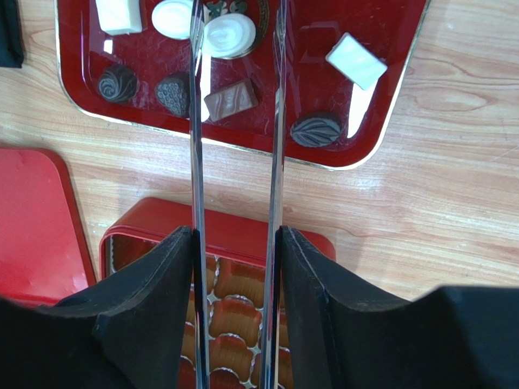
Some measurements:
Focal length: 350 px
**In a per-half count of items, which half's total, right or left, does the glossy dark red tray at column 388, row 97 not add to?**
Left

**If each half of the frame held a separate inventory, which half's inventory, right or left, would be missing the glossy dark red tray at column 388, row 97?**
Left

